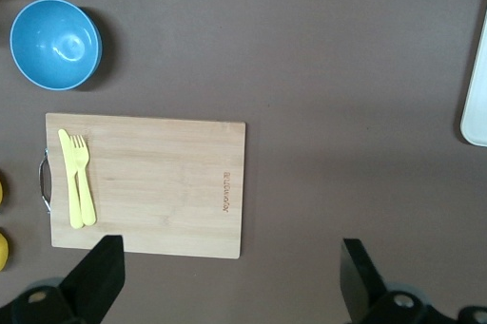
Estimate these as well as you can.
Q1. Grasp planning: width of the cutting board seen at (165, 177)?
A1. 32.0 centimetres

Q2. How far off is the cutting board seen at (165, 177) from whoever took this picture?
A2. 61.2 centimetres

